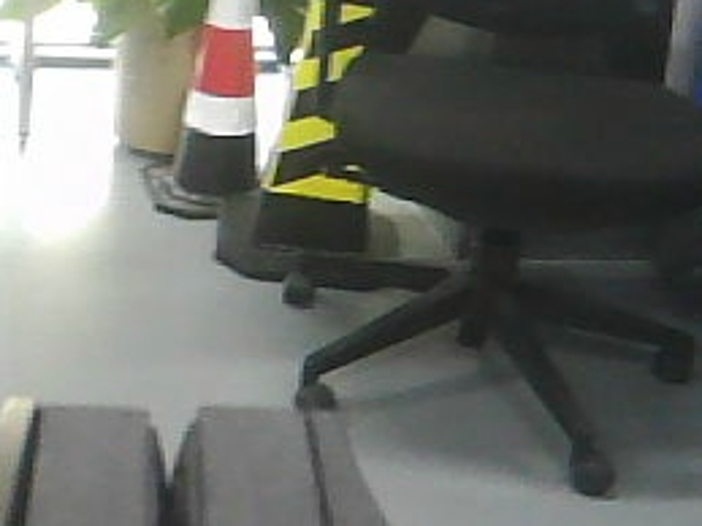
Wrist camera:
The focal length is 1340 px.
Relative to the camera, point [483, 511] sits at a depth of 1.76 m.
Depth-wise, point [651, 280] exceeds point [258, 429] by 2.39 m.
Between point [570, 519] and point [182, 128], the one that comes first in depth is point [570, 519].
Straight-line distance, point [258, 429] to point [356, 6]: 2.06 m.
